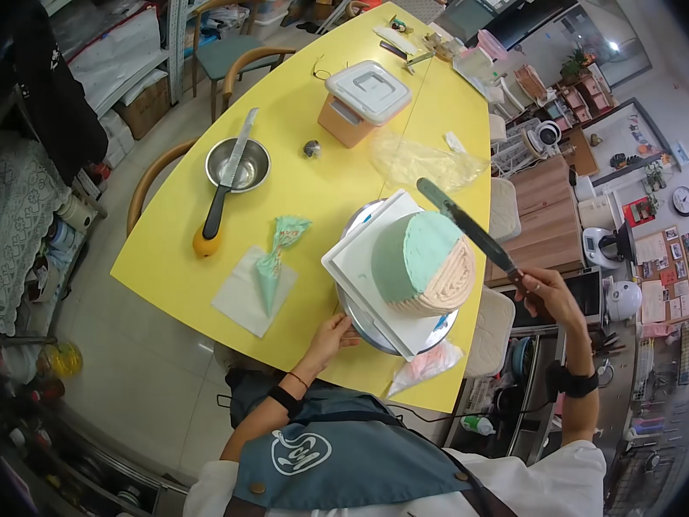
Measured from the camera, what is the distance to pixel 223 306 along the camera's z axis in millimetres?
490

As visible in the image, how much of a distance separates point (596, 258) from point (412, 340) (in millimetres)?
1743

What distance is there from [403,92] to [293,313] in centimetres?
66.9

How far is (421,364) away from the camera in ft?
2.103

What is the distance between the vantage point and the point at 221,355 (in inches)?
42.44

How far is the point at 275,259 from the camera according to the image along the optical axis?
539 mm

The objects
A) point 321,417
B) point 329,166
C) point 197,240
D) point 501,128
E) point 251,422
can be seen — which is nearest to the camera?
point 251,422

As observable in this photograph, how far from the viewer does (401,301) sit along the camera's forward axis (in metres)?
0.447

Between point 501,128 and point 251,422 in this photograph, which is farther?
point 501,128

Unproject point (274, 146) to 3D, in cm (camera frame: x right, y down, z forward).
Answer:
(-18.0, -28.6, 61.7)

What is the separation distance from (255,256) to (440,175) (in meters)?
0.685

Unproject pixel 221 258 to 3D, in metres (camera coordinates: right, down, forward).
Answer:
(-0.253, 0.000, 0.505)

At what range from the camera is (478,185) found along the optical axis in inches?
38.78

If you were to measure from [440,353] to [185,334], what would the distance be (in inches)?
40.58

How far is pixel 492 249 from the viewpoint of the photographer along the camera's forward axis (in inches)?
13.64

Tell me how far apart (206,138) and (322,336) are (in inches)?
20.87

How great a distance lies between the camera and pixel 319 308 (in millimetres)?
573

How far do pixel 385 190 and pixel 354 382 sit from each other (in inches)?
20.86

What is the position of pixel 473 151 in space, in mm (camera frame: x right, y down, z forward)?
(586, -486, 1032)

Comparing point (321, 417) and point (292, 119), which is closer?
point (321, 417)

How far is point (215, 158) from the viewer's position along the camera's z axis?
1.658ft

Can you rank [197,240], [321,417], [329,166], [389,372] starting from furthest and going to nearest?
[329,166] → [389,372] → [197,240] → [321,417]

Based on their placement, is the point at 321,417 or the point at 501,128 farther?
the point at 501,128
